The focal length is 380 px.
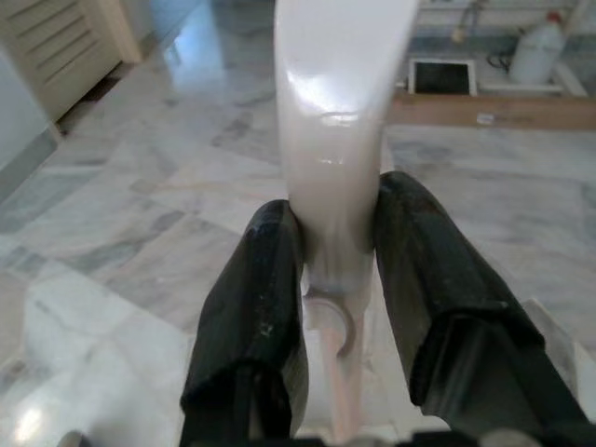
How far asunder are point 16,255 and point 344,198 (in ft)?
4.005

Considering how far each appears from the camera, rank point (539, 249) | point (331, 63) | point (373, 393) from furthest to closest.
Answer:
1. point (539, 249)
2. point (373, 393)
3. point (331, 63)

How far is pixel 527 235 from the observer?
3.081 feet

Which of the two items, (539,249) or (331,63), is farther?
(539,249)

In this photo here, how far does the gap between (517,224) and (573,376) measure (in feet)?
1.226

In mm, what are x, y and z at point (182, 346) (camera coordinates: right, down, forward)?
(-249, 274, 817)

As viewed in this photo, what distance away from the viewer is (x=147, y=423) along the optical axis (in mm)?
729

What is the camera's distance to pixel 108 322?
86.4 cm

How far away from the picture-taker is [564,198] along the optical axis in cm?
101.1

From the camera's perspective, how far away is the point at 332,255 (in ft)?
0.300

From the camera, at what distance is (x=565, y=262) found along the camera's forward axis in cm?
88.3

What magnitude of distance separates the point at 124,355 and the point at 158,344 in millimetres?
75

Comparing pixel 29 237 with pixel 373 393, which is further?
pixel 29 237

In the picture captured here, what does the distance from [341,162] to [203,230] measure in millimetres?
990

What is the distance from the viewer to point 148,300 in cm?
89.3

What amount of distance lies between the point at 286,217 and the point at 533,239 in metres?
1.028

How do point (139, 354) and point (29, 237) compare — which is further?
point (29, 237)

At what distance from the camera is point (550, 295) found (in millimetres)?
836

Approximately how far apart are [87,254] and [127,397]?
417mm

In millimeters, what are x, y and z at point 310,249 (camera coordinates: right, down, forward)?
(3, 7, 92)

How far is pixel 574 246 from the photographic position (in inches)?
35.81

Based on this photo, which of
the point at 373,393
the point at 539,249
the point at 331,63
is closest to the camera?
the point at 331,63

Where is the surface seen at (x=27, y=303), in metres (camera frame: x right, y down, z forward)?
(-0.655, 0.202, 0.915)
